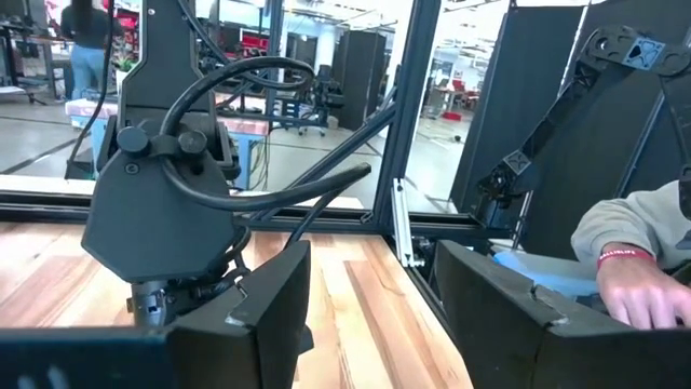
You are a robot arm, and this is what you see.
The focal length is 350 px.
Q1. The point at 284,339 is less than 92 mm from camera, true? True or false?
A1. True.

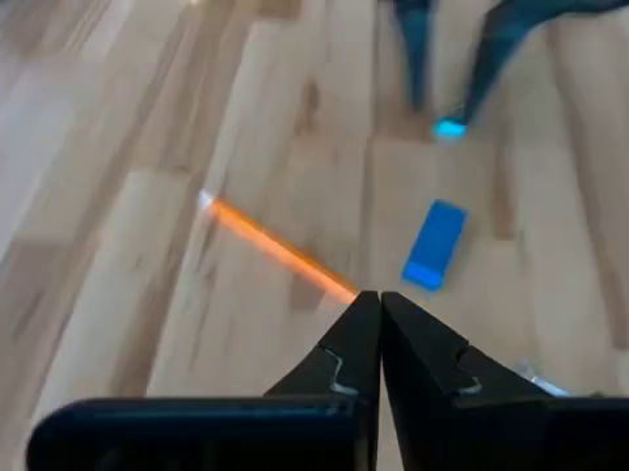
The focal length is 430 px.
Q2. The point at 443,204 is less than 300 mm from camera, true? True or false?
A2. True.

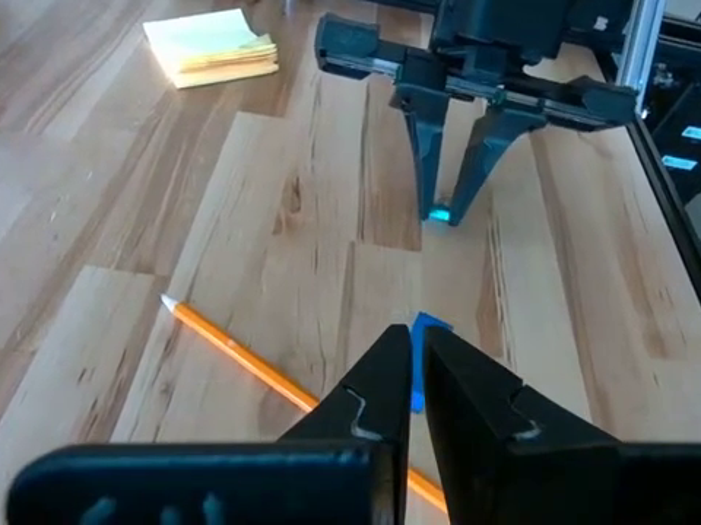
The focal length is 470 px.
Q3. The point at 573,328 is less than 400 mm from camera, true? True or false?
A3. True.

